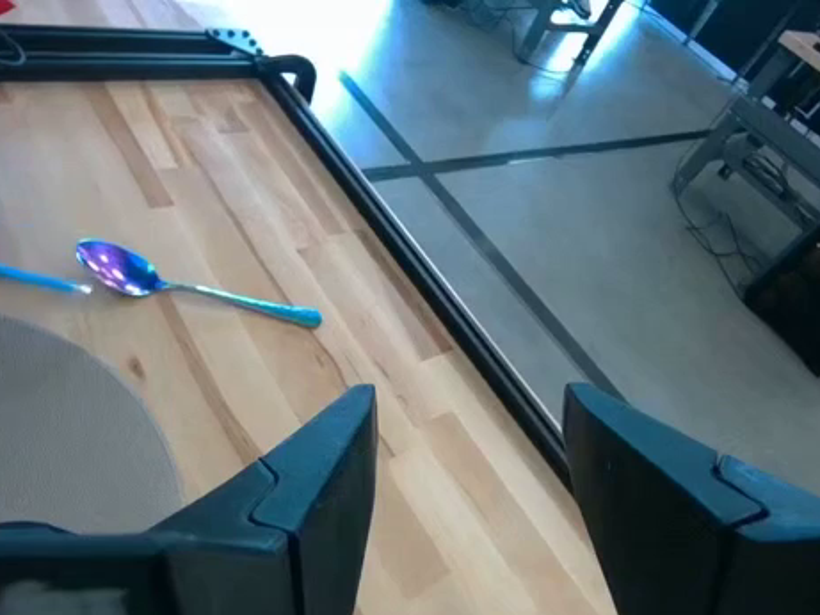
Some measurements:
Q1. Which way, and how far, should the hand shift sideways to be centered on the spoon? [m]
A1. Left by 0.261 m

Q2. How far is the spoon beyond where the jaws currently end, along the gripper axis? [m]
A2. Roughly 0.351 m

